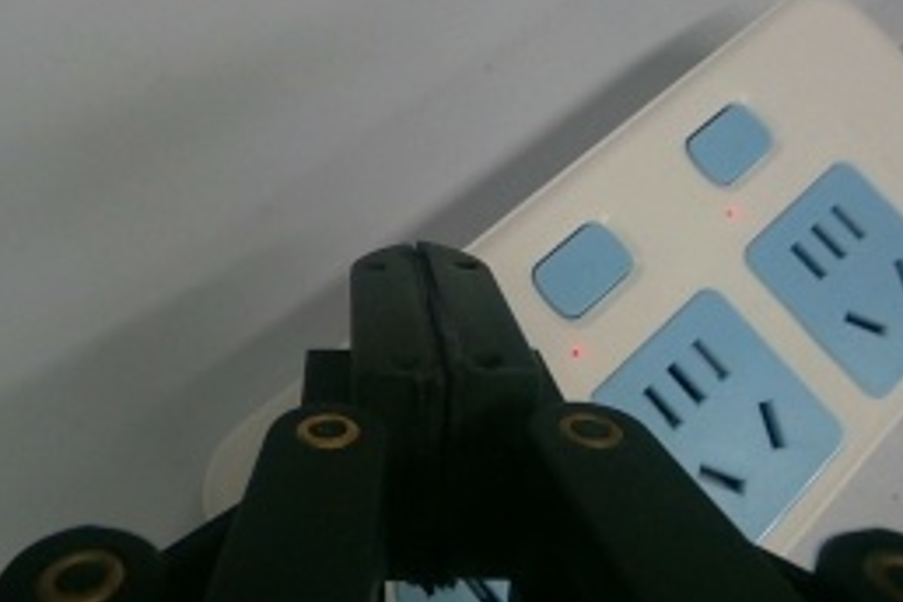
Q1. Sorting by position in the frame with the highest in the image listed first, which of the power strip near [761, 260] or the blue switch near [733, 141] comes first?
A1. the blue switch

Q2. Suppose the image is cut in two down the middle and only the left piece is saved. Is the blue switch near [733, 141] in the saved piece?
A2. no

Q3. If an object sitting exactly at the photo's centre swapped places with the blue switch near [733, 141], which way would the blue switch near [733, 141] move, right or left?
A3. left

